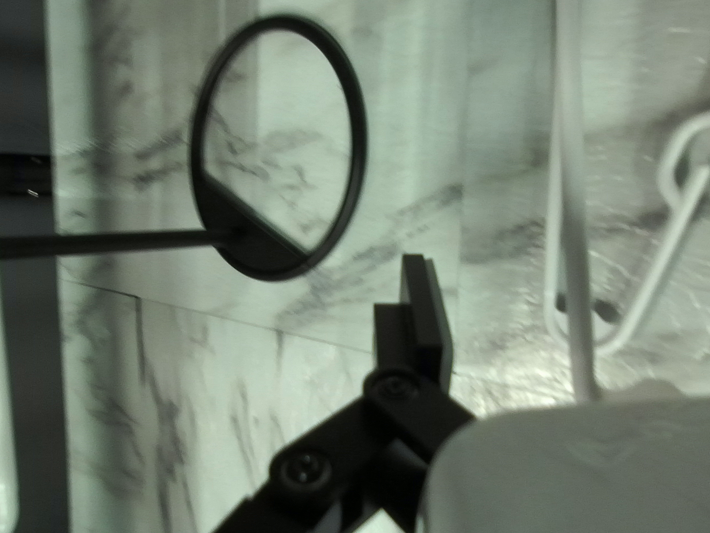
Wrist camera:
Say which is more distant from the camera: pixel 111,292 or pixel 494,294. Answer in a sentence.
Pixel 111,292 sits farther back.
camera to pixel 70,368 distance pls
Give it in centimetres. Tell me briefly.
58.3 cm.
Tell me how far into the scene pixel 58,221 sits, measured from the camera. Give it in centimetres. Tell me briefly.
Roughly 57.8 cm.
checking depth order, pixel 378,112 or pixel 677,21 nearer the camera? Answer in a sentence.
The nearer one is pixel 677,21.
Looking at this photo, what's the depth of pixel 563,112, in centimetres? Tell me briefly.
Close to 24.0 cm.
